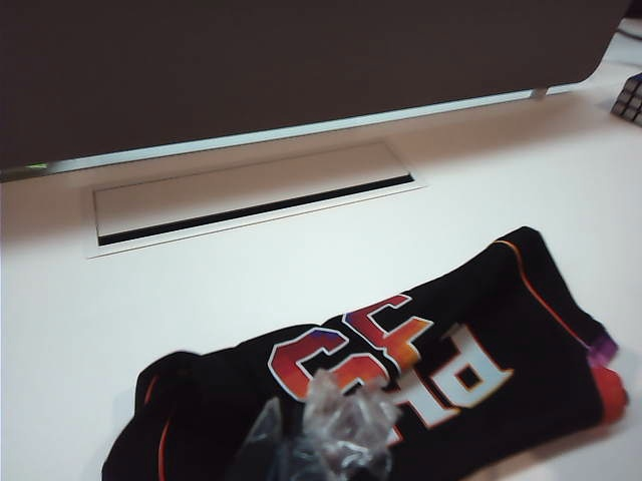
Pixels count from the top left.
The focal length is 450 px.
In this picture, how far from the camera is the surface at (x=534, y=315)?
approximately 43.1 cm

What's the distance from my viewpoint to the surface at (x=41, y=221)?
approximately 47.9 cm

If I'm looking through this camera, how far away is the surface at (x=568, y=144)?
approximately 66.8 cm

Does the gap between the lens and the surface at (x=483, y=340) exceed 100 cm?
no

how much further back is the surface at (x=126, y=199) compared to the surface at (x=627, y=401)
approximately 14.9 cm

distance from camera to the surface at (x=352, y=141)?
approximately 63.1 cm

